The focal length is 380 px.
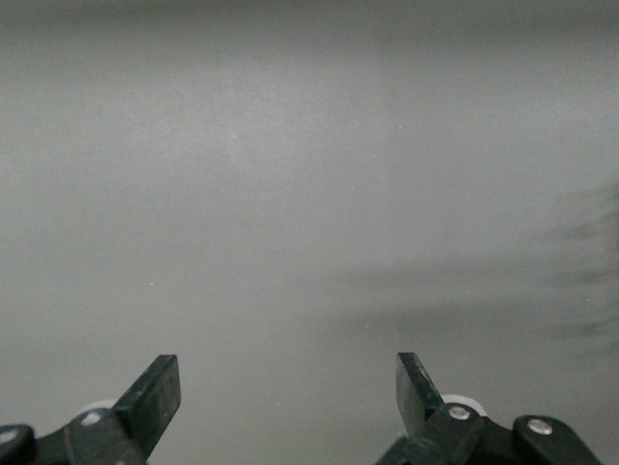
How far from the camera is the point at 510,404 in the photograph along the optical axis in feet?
1.865

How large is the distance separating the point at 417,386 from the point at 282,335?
0.463m

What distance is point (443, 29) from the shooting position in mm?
500

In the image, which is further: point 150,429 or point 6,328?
point 6,328

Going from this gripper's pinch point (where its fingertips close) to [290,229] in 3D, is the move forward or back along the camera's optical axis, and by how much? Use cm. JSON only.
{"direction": "forward", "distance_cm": 38.0}

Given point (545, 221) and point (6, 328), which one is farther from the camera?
point (6, 328)

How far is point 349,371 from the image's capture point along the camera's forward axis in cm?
57.1

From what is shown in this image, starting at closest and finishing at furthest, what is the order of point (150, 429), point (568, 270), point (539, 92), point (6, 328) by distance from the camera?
point (150, 429) < point (539, 92) < point (568, 270) < point (6, 328)

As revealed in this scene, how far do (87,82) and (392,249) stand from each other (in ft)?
1.620

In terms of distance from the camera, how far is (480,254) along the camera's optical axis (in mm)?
540

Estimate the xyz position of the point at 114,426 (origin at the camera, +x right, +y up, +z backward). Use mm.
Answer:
(-54, -52, -102)

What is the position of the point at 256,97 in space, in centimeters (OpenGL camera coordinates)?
(-7.8, 19.4, -52.0)

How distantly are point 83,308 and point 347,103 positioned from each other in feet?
1.643

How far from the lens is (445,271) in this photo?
54.5 centimetres

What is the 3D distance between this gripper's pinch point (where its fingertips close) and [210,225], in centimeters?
41.5

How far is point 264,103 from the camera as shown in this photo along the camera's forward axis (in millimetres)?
521

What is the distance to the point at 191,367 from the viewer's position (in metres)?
0.580

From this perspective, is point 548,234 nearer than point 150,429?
No

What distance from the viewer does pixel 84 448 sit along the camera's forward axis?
0.301 ft

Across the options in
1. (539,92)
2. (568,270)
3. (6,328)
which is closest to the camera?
(539,92)

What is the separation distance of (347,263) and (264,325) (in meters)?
0.158

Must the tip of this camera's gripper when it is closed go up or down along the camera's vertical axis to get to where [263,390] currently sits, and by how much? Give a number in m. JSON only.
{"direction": "down", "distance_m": 0.177}

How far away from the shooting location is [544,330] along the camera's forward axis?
0.552 m

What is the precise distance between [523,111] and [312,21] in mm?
313

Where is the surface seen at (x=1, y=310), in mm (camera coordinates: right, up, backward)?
(-483, -114, -577)

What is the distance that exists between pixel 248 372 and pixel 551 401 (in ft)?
1.528

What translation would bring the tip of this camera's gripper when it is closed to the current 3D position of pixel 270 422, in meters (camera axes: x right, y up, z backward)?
(-0.056, -0.231, -0.423)
